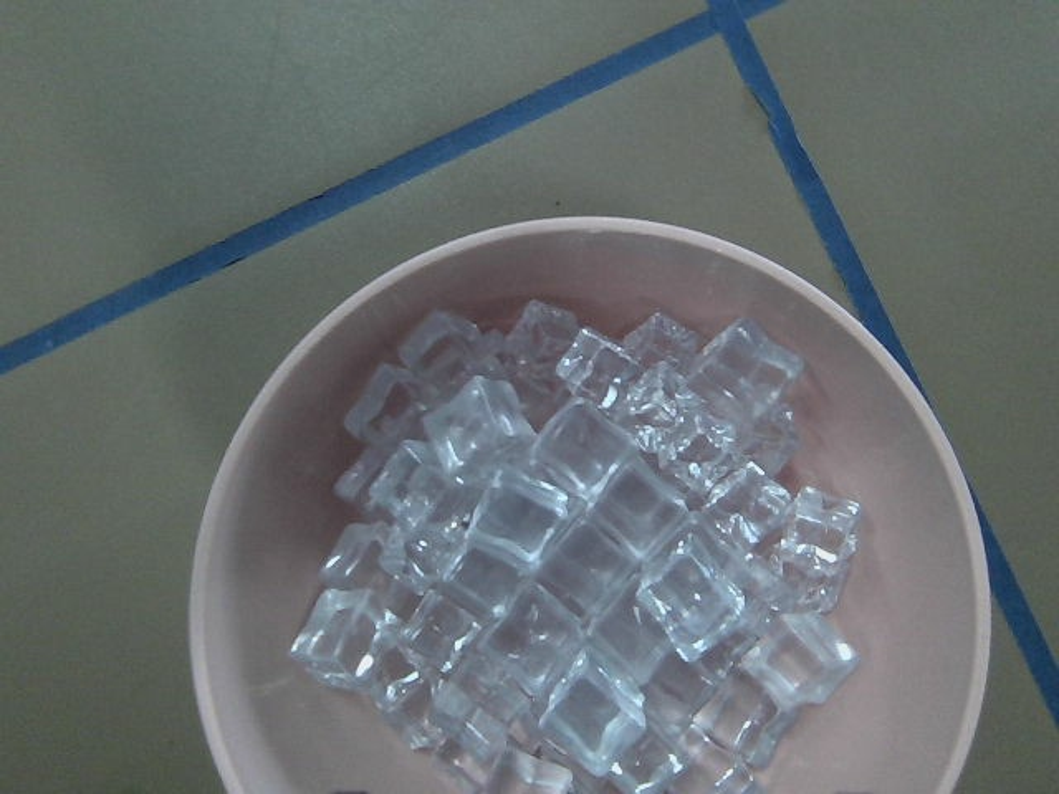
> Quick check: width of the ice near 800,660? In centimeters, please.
2.8 centimeters
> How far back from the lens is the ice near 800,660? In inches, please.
9.3 inches
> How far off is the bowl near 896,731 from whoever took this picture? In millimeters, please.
213 millimeters
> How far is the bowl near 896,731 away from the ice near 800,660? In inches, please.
1.3 inches
